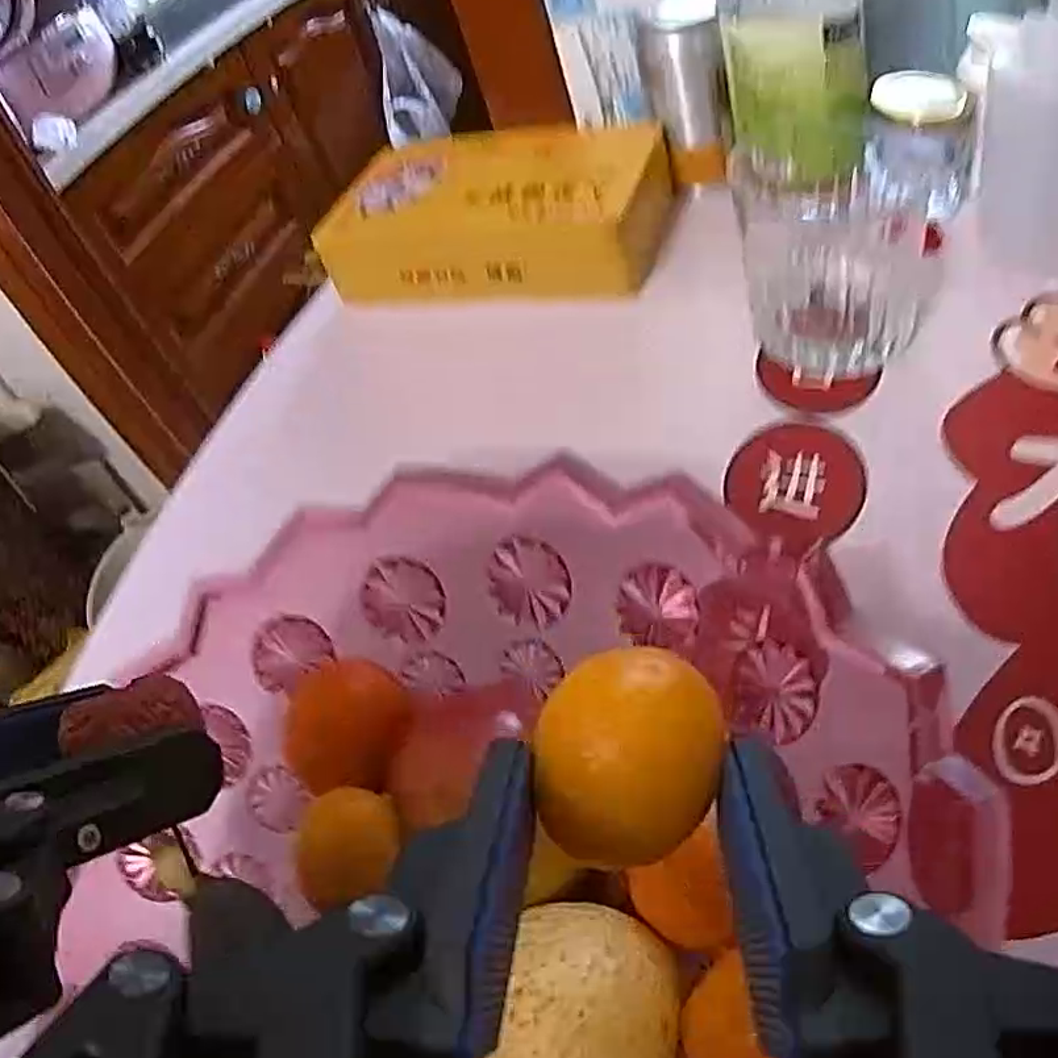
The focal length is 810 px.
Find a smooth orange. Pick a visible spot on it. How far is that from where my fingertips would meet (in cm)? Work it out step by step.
Where the fingertips would meet: at (630, 773), depth ≈ 12.9 cm
Smooth orange: at (629, 753), depth ≈ 11.1 cm
Forward = object depth - fingertip depth = 11.1 - 12.9 = -1.8 cm
Right of the fingertips ≈ 0.0 cm
Down from the fingertips ≈ -0.8 cm
Total distance = sqrt(forward^2 + right^2 + down^2) = sqrt((-1.8)^2 + 0.0^2 + (-0.8)^2) = 2.0 cm
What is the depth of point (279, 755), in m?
0.249
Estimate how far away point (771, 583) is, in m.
0.214
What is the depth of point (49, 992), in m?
0.070
